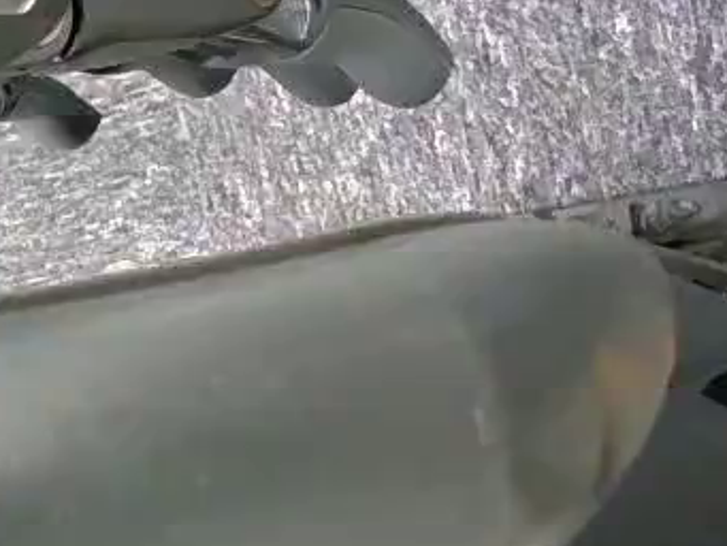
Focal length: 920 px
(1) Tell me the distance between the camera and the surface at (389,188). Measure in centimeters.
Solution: 69.1 cm
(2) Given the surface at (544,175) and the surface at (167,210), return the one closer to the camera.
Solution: the surface at (544,175)
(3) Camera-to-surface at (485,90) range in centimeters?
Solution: 64.2 cm
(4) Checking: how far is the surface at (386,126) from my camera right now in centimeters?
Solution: 68.0 cm
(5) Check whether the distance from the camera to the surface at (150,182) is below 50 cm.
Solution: no
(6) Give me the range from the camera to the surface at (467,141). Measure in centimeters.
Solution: 65.6 cm
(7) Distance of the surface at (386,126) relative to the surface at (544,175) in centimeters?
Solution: 11.9 cm
